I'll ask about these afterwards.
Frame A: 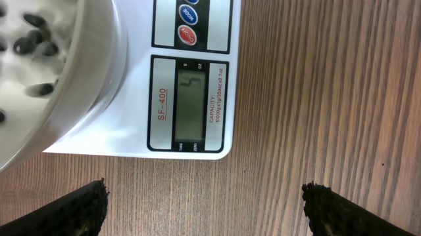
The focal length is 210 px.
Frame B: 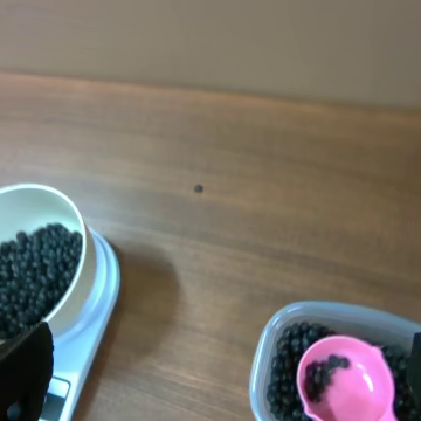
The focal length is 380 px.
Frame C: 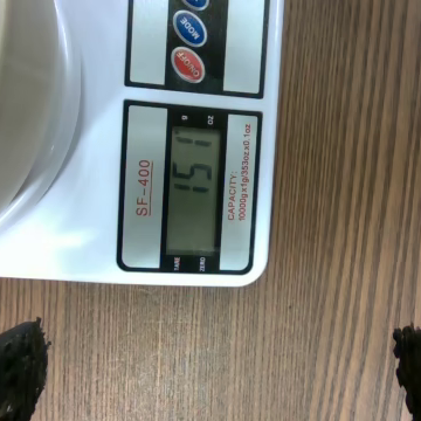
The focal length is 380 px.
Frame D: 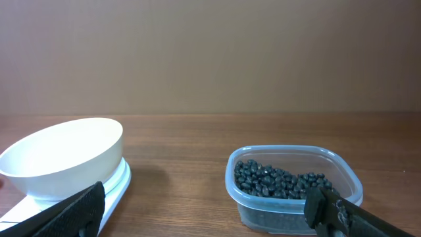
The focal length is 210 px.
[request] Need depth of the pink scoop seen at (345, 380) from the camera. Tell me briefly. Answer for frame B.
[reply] Maybe 0.325 meters.
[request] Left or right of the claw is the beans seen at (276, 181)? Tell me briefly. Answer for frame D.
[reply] Looks like right.
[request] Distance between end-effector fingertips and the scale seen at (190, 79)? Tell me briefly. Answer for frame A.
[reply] Around 0.085 meters to the scale seen at (190, 79).
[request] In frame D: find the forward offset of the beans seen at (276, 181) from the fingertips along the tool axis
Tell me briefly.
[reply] About 0.155 meters along the axis.
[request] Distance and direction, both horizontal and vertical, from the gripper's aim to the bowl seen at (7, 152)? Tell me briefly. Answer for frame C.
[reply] I'd say 0.053 meters to the left and 0.045 meters up.
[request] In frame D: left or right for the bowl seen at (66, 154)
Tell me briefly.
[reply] The answer is left.
